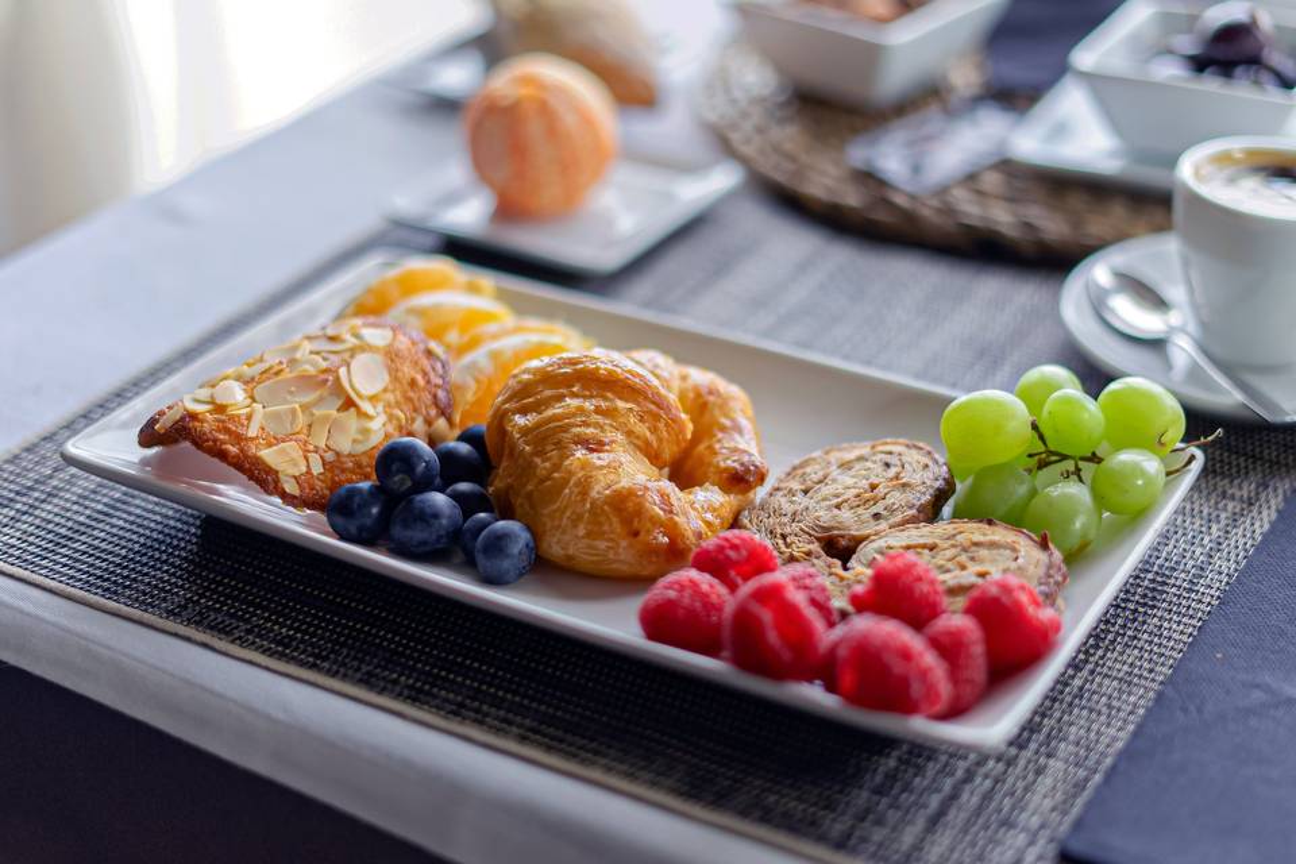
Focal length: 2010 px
| camera range to the fruit platter seen at (679,485) | 22.8 in. |
| farther from viewpoint the glazed croissant crust seen at (621,458) vs the orange slice seen at (417,285) | The orange slice. |
| range to the almond pastry slice seen at (315,408) | 22.4 in. |
| depth to the spot at pixel (37,550) | 22.2 in. |
| the spot at pixel (47,612) distance to camera | 21.1 in. |
| the spot at pixel (747,278) depth (from camera) | 29.0 in. |
